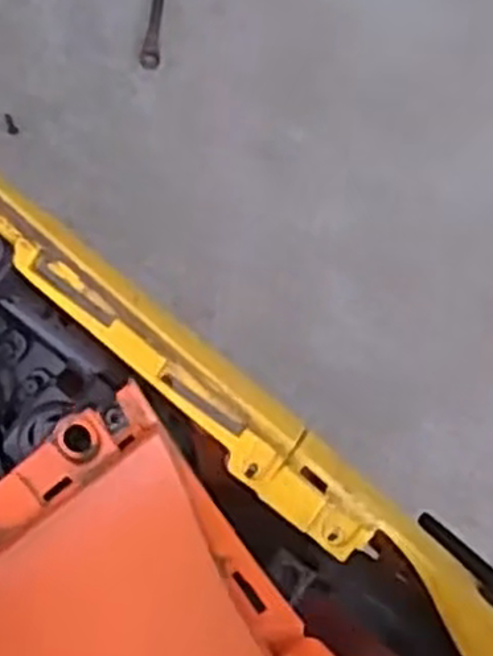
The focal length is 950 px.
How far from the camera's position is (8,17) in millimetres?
752

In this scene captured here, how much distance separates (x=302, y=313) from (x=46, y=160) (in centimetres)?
22.8

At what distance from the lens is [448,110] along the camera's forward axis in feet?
2.679

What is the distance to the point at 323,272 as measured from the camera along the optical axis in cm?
74.7

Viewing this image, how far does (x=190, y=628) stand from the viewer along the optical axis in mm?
373

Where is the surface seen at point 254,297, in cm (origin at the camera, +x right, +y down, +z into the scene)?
(0.5, -2.2, 73.3)

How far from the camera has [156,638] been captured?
370 mm

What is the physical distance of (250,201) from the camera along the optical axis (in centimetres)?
74.6

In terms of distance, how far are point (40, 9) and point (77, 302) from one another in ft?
1.275

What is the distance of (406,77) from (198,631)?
564mm

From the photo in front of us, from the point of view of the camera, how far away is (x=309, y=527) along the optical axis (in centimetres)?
44.1

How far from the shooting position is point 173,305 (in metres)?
0.736

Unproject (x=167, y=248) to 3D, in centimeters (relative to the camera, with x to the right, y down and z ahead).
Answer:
(-6.2, -6.0, 74.7)

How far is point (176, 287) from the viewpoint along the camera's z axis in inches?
29.17

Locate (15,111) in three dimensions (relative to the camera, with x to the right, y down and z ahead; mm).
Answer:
(-177, -163, 743)

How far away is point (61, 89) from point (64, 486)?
42.0 cm

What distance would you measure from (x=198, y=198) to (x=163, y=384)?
0.325m

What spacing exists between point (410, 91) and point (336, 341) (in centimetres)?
22.0
